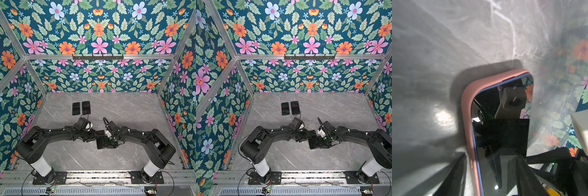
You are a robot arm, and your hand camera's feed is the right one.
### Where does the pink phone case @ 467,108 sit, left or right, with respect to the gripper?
Left.

